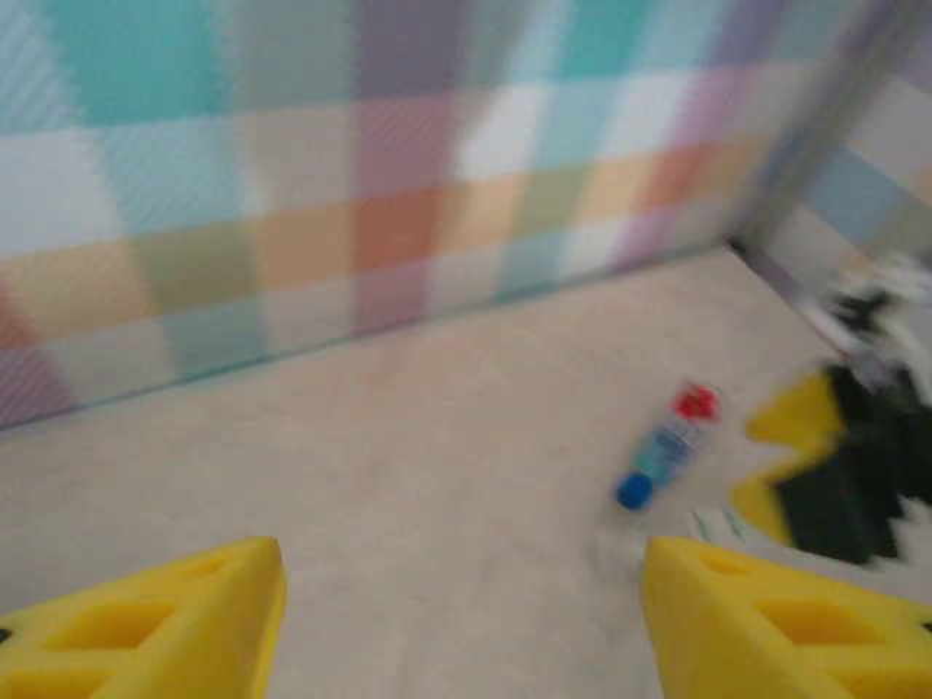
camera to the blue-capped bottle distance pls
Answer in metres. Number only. 0.525
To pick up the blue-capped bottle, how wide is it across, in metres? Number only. 0.044
